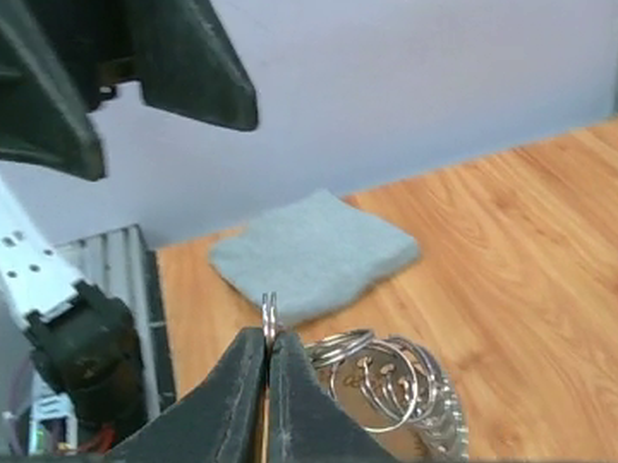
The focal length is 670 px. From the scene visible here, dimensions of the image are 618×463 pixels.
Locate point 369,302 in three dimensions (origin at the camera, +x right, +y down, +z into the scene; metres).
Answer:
(0.066, 0.078, 0.725)

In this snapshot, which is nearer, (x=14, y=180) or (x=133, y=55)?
(x=133, y=55)

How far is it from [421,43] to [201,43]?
0.71m

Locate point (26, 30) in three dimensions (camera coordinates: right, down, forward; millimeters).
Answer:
(-74, -52, 174)

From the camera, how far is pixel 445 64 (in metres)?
0.89

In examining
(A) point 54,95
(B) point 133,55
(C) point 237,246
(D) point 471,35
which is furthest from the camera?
(D) point 471,35

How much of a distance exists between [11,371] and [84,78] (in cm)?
58.7

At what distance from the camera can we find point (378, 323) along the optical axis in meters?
0.70

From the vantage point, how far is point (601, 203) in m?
0.80

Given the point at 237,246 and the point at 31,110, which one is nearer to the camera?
the point at 31,110

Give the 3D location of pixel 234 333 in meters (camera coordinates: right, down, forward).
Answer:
(-0.081, 0.111, 0.721)

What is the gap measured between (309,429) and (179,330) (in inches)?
26.34

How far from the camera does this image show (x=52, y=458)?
3.3 cm

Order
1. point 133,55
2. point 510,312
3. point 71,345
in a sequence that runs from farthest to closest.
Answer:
point 510,312, point 71,345, point 133,55

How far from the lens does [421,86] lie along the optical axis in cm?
90.1

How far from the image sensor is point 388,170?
0.96m

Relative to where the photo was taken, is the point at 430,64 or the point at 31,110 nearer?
the point at 31,110

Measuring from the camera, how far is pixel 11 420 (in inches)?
25.93

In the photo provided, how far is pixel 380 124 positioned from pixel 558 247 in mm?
296

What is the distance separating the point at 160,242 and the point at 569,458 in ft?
1.97

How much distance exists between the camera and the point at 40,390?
692 millimetres

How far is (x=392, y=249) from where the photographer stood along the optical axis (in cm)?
75.3

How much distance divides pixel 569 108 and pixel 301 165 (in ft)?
1.33
